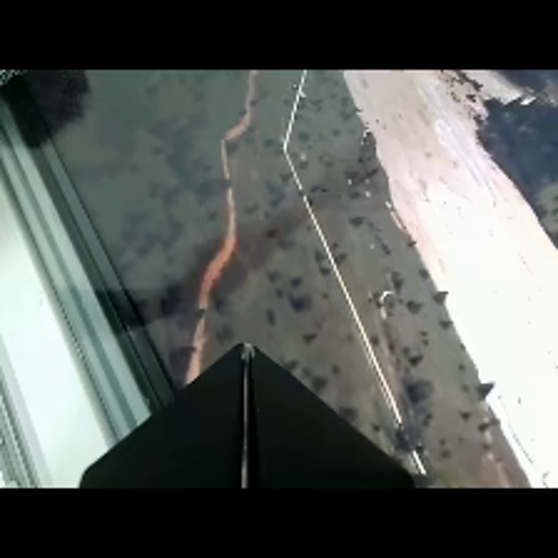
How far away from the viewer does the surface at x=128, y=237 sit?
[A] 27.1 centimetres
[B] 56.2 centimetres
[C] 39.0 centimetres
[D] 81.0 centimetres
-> B
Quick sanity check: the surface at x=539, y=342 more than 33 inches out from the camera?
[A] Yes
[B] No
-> B
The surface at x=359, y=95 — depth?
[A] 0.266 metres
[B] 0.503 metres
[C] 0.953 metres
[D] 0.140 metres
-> B
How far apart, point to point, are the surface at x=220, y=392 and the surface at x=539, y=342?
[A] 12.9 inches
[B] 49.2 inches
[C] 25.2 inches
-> A
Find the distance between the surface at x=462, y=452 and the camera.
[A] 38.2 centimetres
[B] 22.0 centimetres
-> A
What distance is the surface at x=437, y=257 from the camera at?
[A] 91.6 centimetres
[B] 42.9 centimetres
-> B
